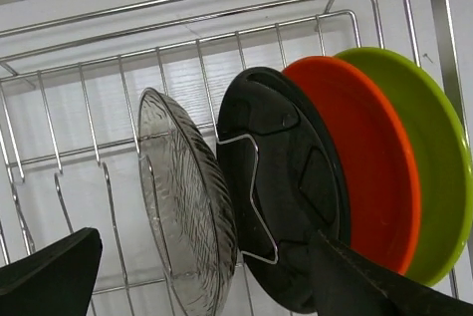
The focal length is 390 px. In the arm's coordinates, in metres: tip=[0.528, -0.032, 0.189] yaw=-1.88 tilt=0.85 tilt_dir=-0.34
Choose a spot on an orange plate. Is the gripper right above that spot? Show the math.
Orange plate: at (367, 132)
Where the gripper would land: (202, 207)
Offset right in the picture ≈ 0.085 m
Offset up in the picture ≈ 0.047 m
Picture right, in the arm's axes = (cos(yaw), sin(yaw)) = (cos(-1.88), sin(-1.88)) = (-0.304, -0.953)
Picture up, in the arm's axes = (-sin(yaw), cos(yaw)) = (0.953, -0.304)
Move = offset right · picture right + offset up · picture up = 0.085 · (-0.304, -0.953) + 0.047 · (0.953, -0.304) = (0.019, -0.095) m
Goal = tip + move = (0.528, -0.032) + (0.019, -0.095) = (0.547, -0.127) m
Length of the move = √(0.019² + (-0.095)²) = 0.097 m
Lined up (within 0.02 m)? 0.097 ≥ 0.02, so no
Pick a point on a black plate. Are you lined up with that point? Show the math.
Black plate: at (301, 198)
Where the gripper would land: (202, 207)
Offset right in the picture ≈ 0.053 m
Offset up in the picture ≈ 0.013 m
Picture right, in the arm's axes = (cos(yaw), sin(yaw)) = (cos(-1.88), sin(-1.88)) = (-0.304, -0.953)
Picture up, in the arm's axes = (-sin(yaw), cos(yaw)) = (0.953, -0.304)
Move = offset right · picture right + offset up · picture up = 0.053 · (-0.304, -0.953) + 0.013 · (0.953, -0.304) = (-0.004, -0.054) m
Goal = tip + move = (0.528, -0.032) + (-0.004, -0.054) = (0.524, -0.086) m
Length of the move = √((-0.004)² + (-0.054)²) = 0.054 m
Lined up (within 0.02 m)? 0.054 ≥ 0.02, so no
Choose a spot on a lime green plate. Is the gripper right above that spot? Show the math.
Lime green plate: at (425, 111)
Where the gripper would land: (202, 207)
Offset right in the picture ≈ 0.107 m
Offset up in the picture ≈ 0.056 m
Picture right, in the arm's axes = (cos(yaw), sin(yaw)) = (cos(-1.88), sin(-1.88)) = (-0.304, -0.953)
Picture up, in the arm's axes = (-sin(yaw), cos(yaw)) = (0.953, -0.304)
Move = offset right · picture right + offset up · picture up = 0.107 · (-0.304, -0.953) + 0.056 · (0.953, -0.304) = (0.021, -0.119) m
Goal = tip + move = (0.528, -0.032) + (0.021, -0.119) = (0.549, -0.151) m
Length of the move = √(0.021² + (-0.119)²) = 0.121 m
Lined up (within 0.02 m)? 0.121 ≥ 0.02, so no
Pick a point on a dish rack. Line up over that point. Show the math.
Dish rack: at (49, 168)
Where the gripper would land: (202, 207)
Offset right in the picture ≈ -0.124 m
Offset up in the picture ≈ 0.031 m
Picture right, in the arm's axes = (cos(yaw), sin(yaw)) = (cos(-1.88), sin(-1.88)) = (-0.304, -0.953)
Picture up, in the arm's axes = (-sin(yaw), cos(yaw)) = (0.953, -0.304)
Move = offset right · picture right + offset up · picture up = -0.124 · (-0.304, -0.953) + 0.031 · (0.953, -0.304) = (0.067, 0.109) m
Goal = tip + move = (0.528, -0.032) + (0.067, 0.109) = (0.595, 0.077) m
Length of the move = √(0.067² + 0.109²) = 0.128 m
Lined up before the move (within 0.02 m)? 0.128 ≥ 0.02, so no
